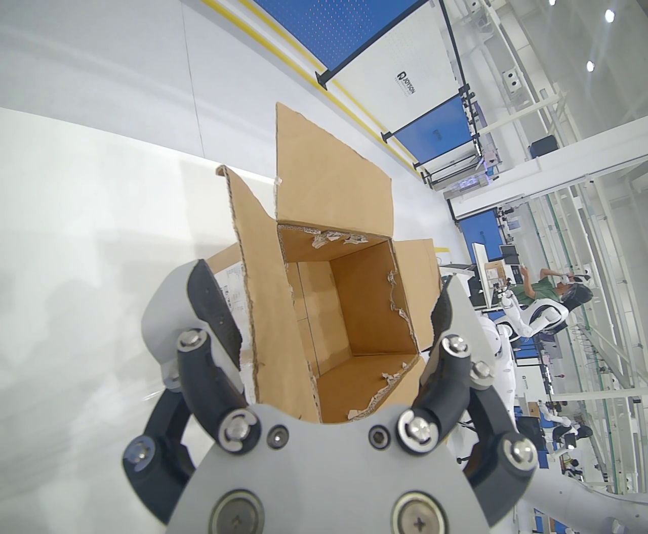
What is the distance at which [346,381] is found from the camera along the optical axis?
407mm

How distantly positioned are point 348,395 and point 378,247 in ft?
0.897

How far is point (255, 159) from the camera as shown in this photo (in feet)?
4.317

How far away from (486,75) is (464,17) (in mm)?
1111

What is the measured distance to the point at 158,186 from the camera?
0.325 metres

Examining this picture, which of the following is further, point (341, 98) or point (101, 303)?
point (341, 98)

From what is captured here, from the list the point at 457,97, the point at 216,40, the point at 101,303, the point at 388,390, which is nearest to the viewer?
the point at 101,303

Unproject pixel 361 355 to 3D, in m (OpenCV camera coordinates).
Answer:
(0.072, 0.192, 0.521)

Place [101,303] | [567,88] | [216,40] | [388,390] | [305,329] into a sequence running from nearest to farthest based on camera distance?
[101,303] < [388,390] < [305,329] < [216,40] < [567,88]

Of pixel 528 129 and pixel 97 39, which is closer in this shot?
pixel 97 39

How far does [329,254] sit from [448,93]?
307.0 cm

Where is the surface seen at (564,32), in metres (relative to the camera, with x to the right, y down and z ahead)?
(4.535, -4.528, 3.862)

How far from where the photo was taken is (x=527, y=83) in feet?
14.313

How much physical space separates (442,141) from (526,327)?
104.19 inches

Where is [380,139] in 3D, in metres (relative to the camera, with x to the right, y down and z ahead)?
(0.650, -1.586, 2.979)

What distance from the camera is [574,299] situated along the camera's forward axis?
2109mm

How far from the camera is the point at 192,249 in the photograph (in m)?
0.341

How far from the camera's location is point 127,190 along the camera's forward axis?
29.5 centimetres

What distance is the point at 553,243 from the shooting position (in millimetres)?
4806

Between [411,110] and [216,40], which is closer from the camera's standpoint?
[216,40]

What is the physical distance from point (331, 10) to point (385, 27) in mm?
456

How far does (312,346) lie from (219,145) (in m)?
1.127

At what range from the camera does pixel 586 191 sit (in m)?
4.485
